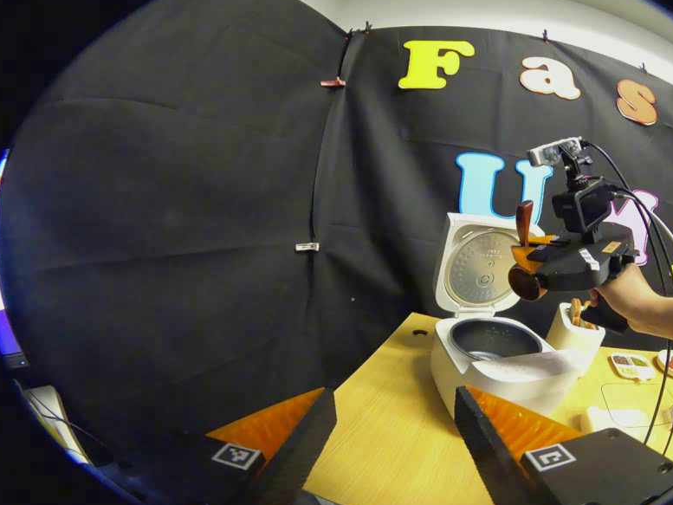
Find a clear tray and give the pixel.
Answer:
[629, 403]

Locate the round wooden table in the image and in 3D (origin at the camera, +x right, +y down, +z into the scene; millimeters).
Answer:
(391, 451), at (68, 364, 332)

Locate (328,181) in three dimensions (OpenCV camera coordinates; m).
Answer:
(-0.036, -0.302, 1.013)

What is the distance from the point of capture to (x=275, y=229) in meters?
0.894

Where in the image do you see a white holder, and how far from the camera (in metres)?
(573, 333), 0.456 metres

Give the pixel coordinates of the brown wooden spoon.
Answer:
[526,274]

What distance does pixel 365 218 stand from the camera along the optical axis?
3.296 ft

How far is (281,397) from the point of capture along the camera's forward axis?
0.981m

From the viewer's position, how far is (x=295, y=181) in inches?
36.34

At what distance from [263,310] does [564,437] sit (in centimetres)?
91.2

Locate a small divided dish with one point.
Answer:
(629, 366)

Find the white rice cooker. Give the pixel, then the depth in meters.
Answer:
(504, 365), 0.343 meters

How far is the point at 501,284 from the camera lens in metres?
0.559

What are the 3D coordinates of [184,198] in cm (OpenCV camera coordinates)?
(-38.8, -15.4, 61.5)

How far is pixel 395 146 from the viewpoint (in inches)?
35.72

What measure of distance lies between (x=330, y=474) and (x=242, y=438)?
0.350m

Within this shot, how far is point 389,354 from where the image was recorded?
668 millimetres

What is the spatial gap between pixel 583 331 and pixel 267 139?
1.075 m

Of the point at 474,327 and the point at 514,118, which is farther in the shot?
the point at 514,118

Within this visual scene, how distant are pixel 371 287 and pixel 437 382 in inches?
22.20

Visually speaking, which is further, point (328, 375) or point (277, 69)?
point (328, 375)

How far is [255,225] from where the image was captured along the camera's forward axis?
0.823 metres
